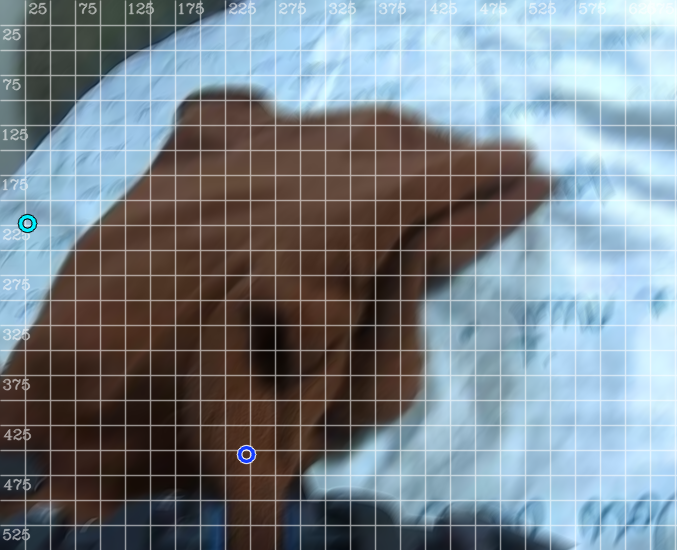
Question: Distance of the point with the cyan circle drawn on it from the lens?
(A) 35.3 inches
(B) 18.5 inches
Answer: (B)

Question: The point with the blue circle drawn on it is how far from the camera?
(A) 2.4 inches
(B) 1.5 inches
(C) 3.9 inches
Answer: (C)

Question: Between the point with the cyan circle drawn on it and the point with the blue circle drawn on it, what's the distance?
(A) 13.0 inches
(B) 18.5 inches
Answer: (B)

